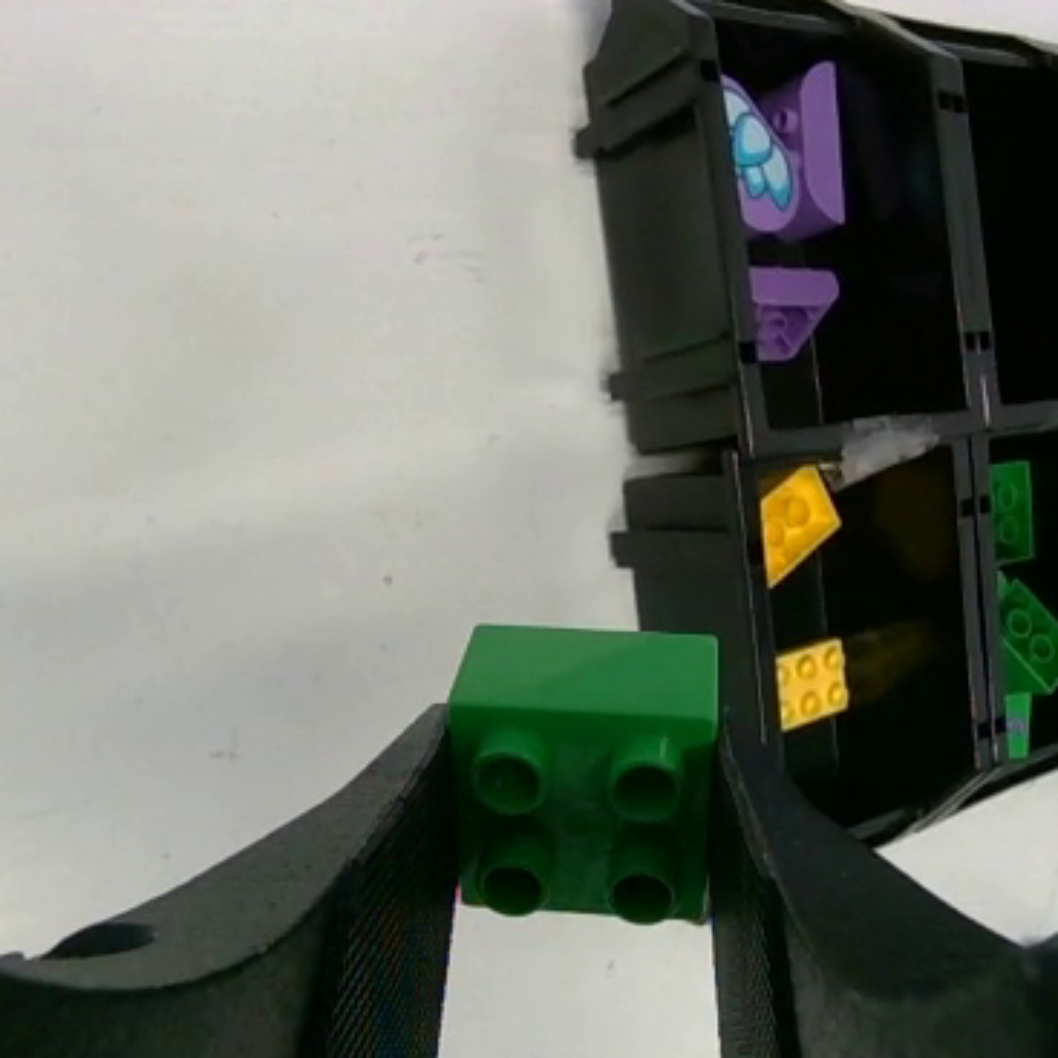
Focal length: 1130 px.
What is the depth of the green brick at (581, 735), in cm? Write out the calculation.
Physical size: about 3.4 cm
Edges: (572, 912), (587, 629)
Size in pixels = sqrt((587 - 572)^2 + (912 - 629)^2) = 283 px
Distance from the camera = focal length * physical size / size in pixels = 1130 * 3.4 / 283 = 13.6 cm
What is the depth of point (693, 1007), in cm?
46.5
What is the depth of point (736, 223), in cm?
35.7
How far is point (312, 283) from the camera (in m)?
0.361
